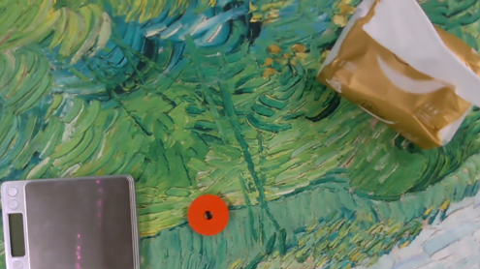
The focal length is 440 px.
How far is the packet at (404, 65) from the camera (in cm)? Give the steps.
True size ≈ 13.3 cm
Edge pixels: (345, 26), (469, 108)
Size in the image = √((469 − 345)² + (108 − 26)²) = 149 px
Depth = focal length × true size ÷ size in the image = 440 × 13.3 ÷ 149 = 39.3 cm
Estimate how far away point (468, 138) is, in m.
0.445
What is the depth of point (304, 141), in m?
0.439
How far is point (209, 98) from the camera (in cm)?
43.5
